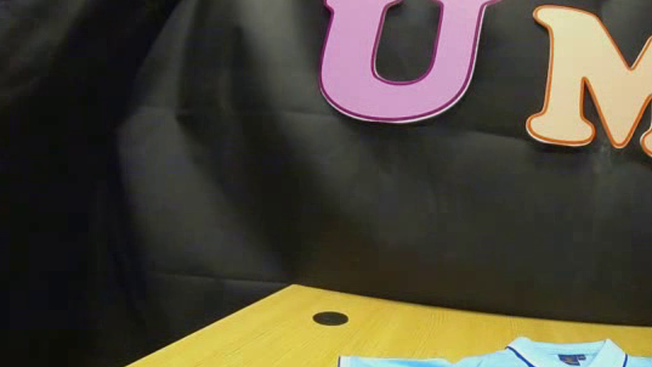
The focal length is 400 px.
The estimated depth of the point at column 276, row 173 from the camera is 69.8 centimeters.
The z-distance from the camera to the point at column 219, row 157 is 73.7 centimeters.
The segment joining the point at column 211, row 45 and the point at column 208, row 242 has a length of 44.7 centimeters.
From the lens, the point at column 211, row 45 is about 76.3 centimeters away.
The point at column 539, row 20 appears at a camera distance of 55.2 centimeters.
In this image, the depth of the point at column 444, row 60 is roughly 60.4 centimeters.
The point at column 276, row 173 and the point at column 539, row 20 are 54.8 centimeters apart.
